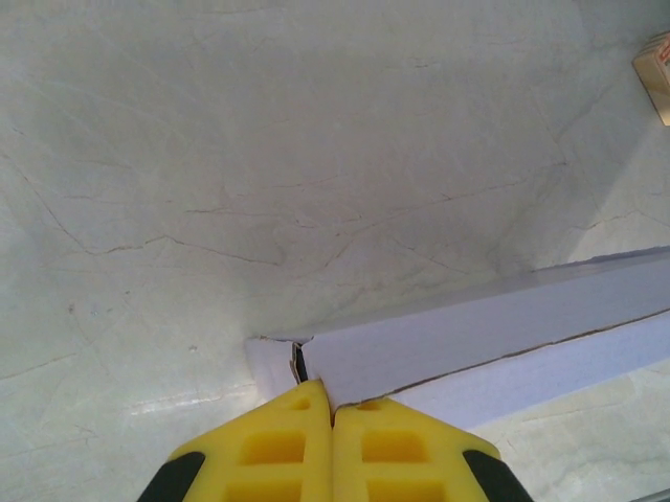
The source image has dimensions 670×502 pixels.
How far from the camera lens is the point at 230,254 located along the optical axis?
0.22m

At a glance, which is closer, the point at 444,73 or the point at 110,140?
the point at 110,140

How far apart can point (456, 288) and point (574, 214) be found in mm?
108

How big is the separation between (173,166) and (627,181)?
317 millimetres

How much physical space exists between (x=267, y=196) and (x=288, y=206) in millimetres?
13

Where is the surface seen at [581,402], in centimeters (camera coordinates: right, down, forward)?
(19.6, 11.6, 31.5)

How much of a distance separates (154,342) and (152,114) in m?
0.11

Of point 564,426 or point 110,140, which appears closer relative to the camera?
point 110,140

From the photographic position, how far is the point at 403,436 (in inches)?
2.79

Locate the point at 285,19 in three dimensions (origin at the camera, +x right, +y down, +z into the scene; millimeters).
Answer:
(-23, -121, 212)

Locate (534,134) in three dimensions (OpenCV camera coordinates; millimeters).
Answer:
(137, -79, 272)

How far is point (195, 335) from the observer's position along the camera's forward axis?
215 millimetres

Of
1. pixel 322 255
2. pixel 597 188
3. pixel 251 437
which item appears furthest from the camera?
pixel 597 188

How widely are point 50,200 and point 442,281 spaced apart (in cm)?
21.8

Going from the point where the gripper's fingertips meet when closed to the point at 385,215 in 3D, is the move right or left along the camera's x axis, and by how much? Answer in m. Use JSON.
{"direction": "right", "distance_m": 0.033}

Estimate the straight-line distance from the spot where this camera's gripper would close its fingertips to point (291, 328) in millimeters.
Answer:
141

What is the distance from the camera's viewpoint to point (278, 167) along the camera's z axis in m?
0.22

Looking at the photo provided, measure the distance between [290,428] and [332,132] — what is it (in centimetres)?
18.4

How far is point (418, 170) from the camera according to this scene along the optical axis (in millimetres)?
247

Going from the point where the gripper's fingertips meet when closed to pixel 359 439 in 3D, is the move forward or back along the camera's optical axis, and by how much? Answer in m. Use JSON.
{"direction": "back", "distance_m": 0.025}

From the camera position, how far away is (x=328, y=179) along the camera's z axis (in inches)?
9.02

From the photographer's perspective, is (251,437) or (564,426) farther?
(564,426)

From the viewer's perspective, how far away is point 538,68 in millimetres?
267

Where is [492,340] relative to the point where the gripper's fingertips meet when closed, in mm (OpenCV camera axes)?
(36, -15, 0)

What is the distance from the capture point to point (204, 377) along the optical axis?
0.22m

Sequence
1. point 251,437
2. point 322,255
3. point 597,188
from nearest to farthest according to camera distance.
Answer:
point 251,437 → point 322,255 → point 597,188

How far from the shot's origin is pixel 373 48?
9.02 inches
